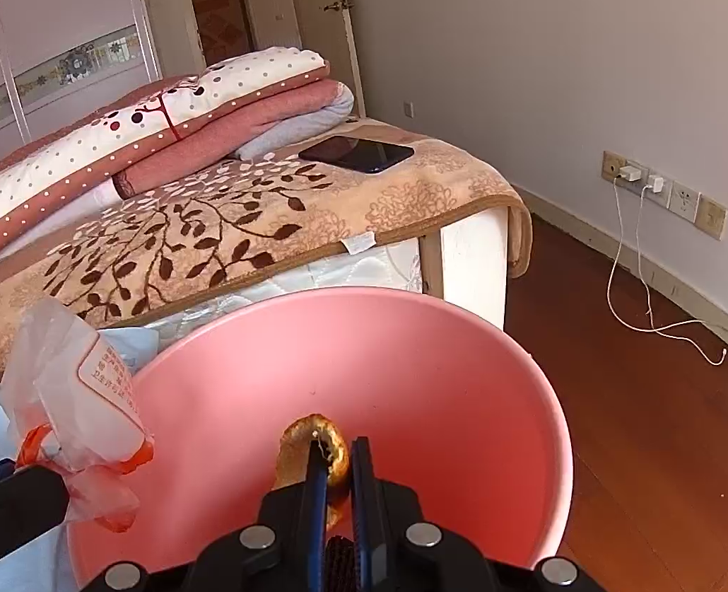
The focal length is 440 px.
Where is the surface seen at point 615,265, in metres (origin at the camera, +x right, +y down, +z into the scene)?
(0.756, -0.109, 1.153)

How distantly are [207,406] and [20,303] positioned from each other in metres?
0.34

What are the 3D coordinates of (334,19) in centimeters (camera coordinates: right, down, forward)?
(-15.2, -171.4, 229.5)

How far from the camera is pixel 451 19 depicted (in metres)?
1.49

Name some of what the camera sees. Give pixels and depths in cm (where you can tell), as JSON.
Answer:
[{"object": "pink bin", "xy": [485, 373], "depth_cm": 21.0}, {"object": "wooden floor", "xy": [697, 501], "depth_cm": 53.4}, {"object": "leaf-patterned blanket", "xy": [203, 260], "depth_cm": 41.4}, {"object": "yellow-brown peel", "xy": [312, 437], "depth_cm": 11.0}, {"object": "white charger cable", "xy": [637, 260]}, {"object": "black phone", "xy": [356, 154], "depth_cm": 52.8}]

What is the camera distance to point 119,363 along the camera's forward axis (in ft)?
0.42

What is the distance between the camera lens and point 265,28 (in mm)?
2960

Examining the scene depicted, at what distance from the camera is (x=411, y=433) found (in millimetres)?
266

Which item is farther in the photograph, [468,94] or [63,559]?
[468,94]

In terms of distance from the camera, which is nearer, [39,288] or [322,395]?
[322,395]

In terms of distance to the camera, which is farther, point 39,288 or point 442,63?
point 442,63

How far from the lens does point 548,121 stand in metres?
1.28

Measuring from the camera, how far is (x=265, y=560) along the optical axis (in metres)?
0.07

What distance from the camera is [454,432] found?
0.24 metres

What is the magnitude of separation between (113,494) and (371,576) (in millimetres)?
90

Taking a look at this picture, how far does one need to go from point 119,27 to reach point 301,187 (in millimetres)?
2366

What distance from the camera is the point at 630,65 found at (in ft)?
2.91

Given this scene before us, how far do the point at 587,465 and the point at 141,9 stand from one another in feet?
9.21
